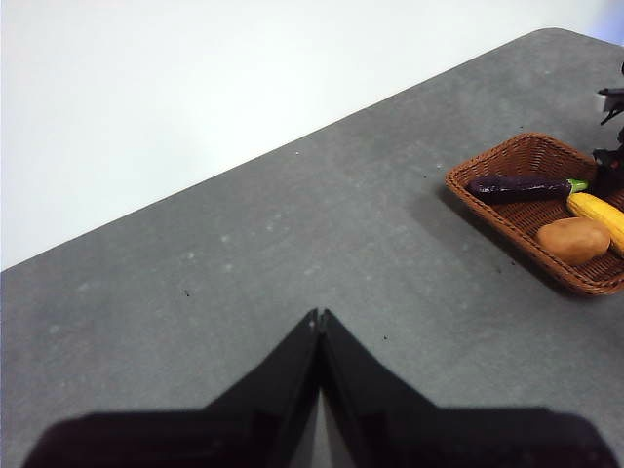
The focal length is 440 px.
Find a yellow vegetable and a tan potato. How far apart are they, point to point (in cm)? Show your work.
Yellow vegetable: at (600, 214), depth: about 61.4 cm
Tan potato: at (574, 241), depth: about 56.2 cm
Offset across the image: about 7.5 cm
Depth offset = 61.4 - 56.2 = 5.2 cm
Distance = sqrt(offset across the image^2 + depth offset^2) = sqrt(7.5^2 + 5.2^2) = 9.1 cm
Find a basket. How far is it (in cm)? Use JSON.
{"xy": [522, 157], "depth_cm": 74.6}
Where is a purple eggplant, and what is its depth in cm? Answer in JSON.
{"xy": [517, 188], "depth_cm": 67.0}
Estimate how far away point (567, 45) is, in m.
1.01
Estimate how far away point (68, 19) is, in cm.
65.1
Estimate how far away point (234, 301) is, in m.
0.68
